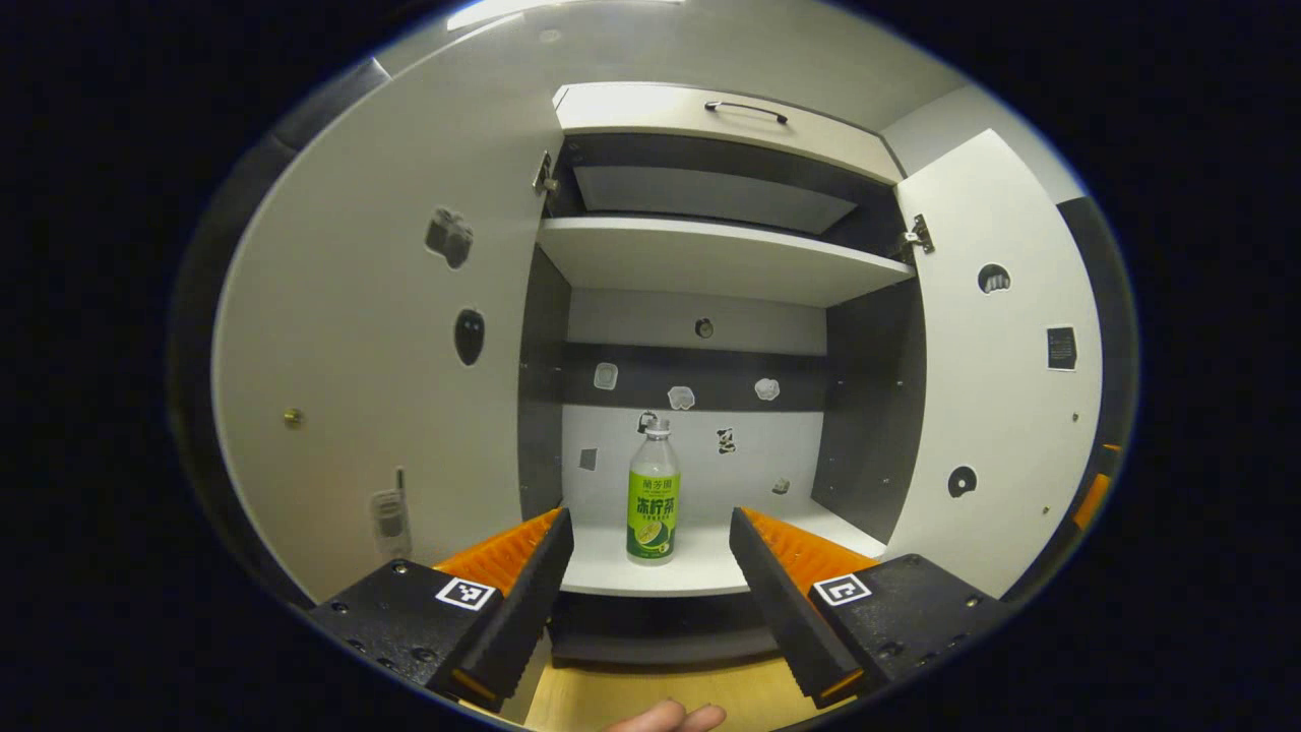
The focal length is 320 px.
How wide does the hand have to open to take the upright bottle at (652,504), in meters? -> 0.057m
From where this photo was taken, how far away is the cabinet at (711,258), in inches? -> 14.8in
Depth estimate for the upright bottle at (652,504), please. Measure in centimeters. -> 33.6cm
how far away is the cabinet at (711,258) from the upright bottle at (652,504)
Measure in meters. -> 0.338m
